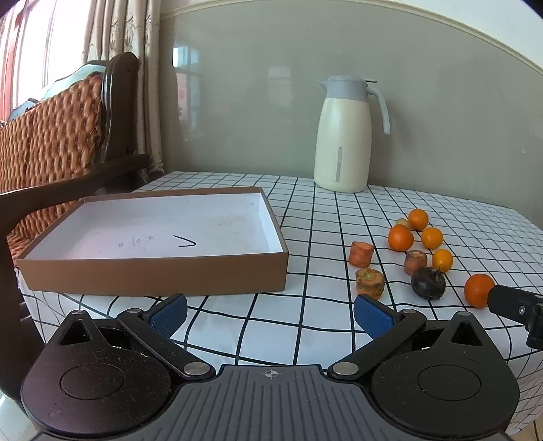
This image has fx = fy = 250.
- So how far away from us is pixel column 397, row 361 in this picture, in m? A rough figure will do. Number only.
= 0.06
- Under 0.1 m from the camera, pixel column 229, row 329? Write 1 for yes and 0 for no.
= 0
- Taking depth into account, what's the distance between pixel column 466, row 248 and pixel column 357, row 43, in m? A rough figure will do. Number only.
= 0.58
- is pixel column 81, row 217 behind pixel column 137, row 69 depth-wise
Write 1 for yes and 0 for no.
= 0
